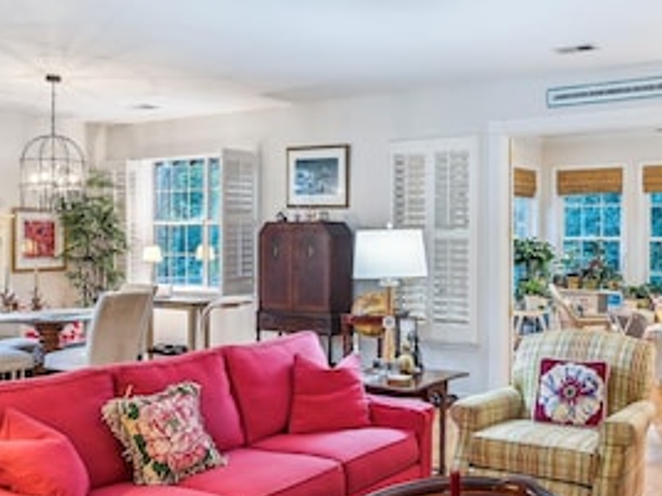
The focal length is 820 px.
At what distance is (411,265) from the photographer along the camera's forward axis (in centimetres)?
619

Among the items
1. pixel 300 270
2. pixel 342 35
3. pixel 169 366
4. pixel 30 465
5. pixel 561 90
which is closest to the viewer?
pixel 30 465

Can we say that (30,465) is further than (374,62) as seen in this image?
No

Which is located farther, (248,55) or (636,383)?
(248,55)

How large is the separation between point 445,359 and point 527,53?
8.51ft

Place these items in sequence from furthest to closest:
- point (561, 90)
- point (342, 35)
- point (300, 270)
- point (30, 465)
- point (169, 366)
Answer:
1. point (300, 270)
2. point (561, 90)
3. point (342, 35)
4. point (169, 366)
5. point (30, 465)

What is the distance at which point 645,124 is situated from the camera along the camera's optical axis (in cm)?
559

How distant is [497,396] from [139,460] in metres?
1.72

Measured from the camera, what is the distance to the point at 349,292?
6.89m

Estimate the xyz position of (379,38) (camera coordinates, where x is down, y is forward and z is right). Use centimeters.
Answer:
(-127, 491, 30)

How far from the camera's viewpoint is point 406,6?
4.21 metres

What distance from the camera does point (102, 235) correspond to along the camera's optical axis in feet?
27.7

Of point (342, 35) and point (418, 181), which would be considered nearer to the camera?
point (342, 35)

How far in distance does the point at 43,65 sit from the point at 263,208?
251 centimetres

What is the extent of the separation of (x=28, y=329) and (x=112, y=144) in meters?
2.84

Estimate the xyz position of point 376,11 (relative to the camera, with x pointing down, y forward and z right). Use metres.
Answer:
(-1.26, 4.31, 0.25)

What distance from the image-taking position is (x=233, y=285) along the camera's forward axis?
764 cm

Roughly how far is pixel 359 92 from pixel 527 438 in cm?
389

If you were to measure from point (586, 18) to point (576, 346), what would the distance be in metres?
1.79

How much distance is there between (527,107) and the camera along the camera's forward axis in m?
6.01

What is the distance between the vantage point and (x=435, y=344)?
660 cm

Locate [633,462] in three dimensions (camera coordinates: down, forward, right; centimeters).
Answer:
(91, 346, 129)

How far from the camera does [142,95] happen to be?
6.98m
